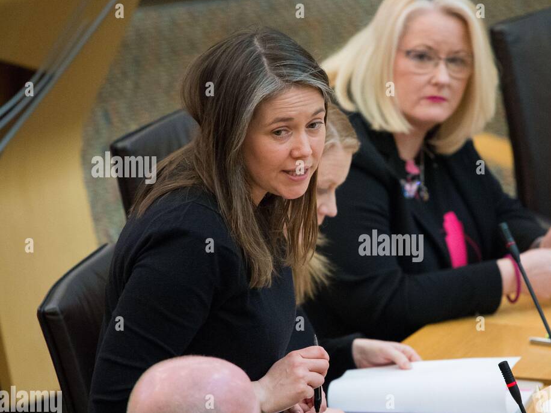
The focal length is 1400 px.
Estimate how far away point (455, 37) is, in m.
2.876
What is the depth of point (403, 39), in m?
2.855
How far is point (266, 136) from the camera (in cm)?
199.6
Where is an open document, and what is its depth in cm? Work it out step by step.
Position in the image: (432, 407)
Edges: (328, 404), (526, 402)
Apparent size = sqrt((526 - 328)^2 + (404 - 402)^2) = 198 px
True size: about 31.5 cm
Distance from the camera = focal length * true size / apparent size = 1400 * 31.5 / 198 = 222.7 cm
